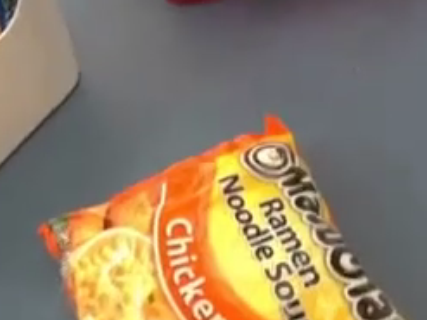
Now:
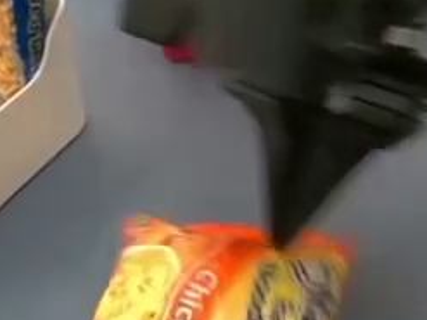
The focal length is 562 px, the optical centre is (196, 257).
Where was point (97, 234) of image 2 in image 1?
hidden
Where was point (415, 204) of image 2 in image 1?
out of view
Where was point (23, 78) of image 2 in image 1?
out of view
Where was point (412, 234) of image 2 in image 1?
out of view
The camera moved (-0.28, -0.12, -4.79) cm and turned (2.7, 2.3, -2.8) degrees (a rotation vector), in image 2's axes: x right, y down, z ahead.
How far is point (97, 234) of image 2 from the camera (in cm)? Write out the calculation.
Same point in image 1: hidden, so can't triangulate
Depth by eye ≈ 31.1 cm
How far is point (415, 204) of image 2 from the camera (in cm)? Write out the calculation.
Same point in image 1: out of view, so can't triangulate
Depth by eye ≈ 29.5 cm
